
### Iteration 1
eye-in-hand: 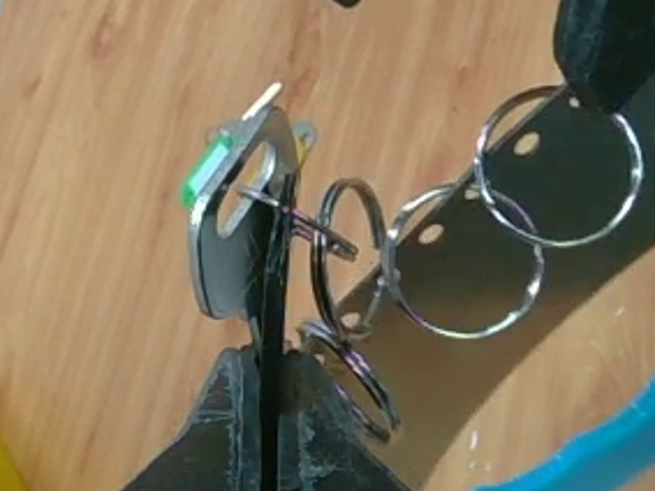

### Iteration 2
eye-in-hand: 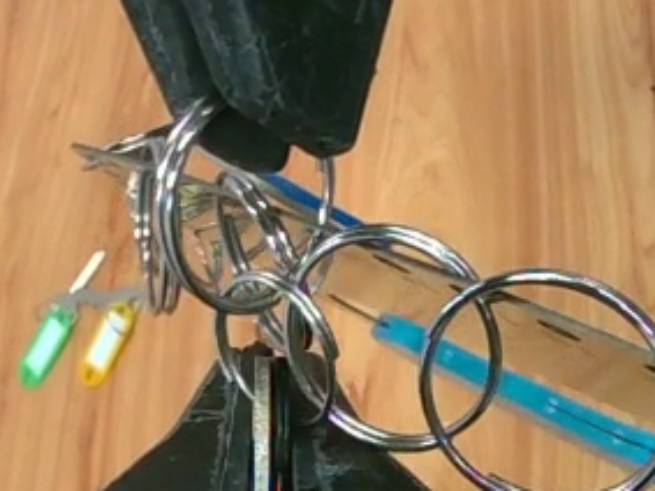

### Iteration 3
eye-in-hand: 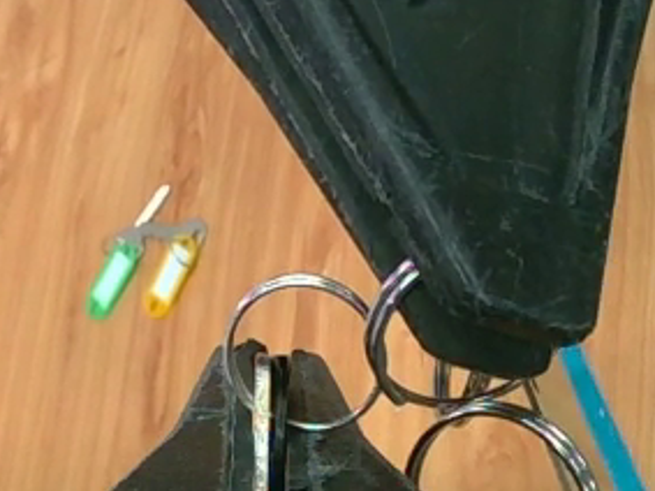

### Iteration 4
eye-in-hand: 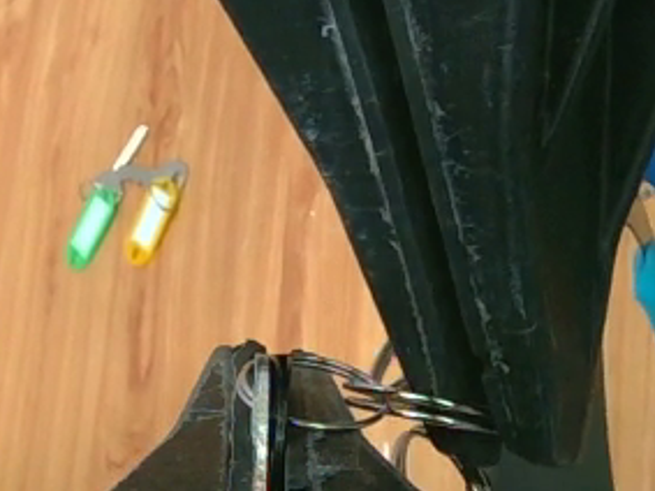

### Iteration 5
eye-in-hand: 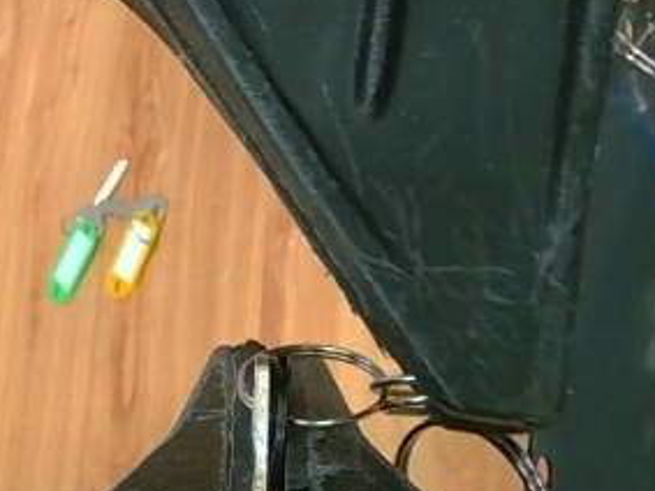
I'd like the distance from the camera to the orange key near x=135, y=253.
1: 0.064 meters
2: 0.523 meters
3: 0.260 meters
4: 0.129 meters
2
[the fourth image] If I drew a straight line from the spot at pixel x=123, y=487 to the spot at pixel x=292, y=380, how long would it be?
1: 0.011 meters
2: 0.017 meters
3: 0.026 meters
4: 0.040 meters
4
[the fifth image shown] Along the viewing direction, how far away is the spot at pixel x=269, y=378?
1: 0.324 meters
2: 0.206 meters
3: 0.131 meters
3
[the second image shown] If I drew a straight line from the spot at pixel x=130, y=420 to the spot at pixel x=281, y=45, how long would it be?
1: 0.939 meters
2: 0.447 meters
2
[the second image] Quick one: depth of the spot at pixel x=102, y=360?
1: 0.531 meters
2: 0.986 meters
1
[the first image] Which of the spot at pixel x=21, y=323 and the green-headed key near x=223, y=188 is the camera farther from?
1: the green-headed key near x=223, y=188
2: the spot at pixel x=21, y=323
2
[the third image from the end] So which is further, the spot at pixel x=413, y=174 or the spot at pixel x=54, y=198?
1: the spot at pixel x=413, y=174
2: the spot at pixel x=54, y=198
2
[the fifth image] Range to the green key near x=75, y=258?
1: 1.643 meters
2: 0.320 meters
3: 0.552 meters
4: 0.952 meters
3
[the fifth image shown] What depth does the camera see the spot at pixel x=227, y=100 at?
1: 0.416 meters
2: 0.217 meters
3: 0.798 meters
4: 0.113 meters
4
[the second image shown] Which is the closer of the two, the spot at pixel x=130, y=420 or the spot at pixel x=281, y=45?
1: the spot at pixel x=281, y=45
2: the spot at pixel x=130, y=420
1
